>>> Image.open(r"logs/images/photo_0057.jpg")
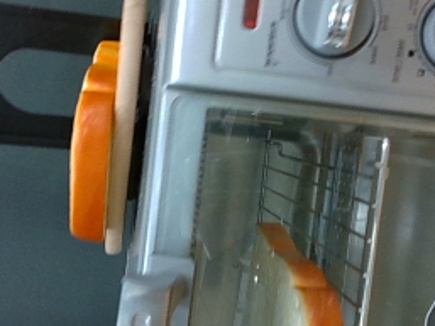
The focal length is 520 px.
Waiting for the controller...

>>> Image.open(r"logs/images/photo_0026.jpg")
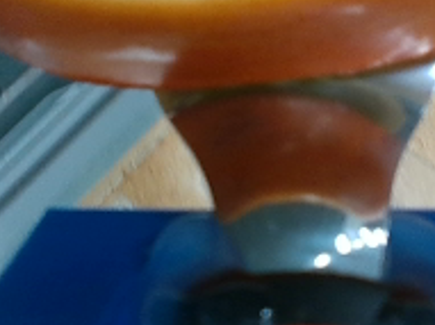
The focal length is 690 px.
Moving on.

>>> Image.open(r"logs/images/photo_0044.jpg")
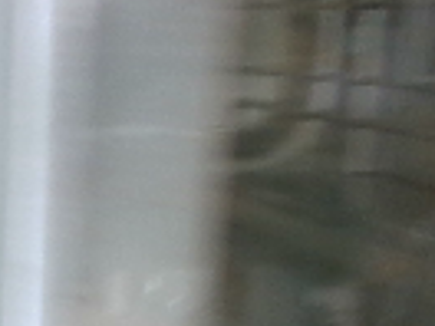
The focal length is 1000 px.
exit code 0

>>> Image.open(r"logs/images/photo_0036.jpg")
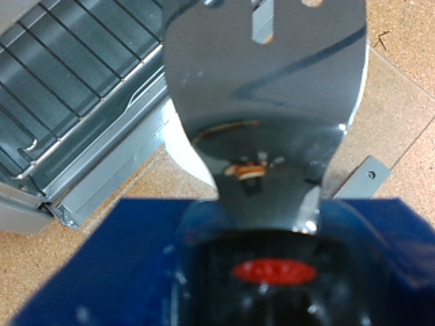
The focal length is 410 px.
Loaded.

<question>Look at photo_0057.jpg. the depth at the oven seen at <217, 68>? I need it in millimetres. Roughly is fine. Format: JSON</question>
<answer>{"estimate_mm": 248}</answer>
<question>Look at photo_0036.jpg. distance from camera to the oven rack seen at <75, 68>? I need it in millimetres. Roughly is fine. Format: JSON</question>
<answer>{"estimate_mm": 267}</answer>
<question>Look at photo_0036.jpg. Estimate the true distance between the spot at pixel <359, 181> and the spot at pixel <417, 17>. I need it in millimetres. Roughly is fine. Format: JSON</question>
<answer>{"estimate_mm": 219}</answer>
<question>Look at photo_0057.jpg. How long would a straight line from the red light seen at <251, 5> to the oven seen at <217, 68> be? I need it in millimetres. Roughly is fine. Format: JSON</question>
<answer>{"estimate_mm": 33}</answer>
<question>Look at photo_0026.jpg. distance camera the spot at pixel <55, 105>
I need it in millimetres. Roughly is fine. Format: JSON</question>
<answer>{"estimate_mm": 310}</answer>
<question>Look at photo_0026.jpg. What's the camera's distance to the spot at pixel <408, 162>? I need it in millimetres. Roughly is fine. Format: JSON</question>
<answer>{"estimate_mm": 399}</answer>
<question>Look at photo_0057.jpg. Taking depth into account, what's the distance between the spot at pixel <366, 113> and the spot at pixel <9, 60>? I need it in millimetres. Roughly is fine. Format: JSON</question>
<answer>{"estimate_mm": 398}</answer>
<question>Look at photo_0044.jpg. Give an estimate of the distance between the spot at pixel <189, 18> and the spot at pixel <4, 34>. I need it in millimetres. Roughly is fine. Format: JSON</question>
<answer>{"estimate_mm": 23}</answer>
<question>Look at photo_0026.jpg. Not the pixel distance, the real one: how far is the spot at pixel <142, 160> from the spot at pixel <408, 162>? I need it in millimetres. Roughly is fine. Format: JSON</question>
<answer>{"estimate_mm": 153}</answer>
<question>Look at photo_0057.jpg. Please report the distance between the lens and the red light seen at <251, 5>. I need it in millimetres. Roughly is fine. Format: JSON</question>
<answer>{"estimate_mm": 244}</answer>
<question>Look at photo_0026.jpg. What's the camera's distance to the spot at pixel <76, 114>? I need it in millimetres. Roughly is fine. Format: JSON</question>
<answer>{"estimate_mm": 318}</answer>
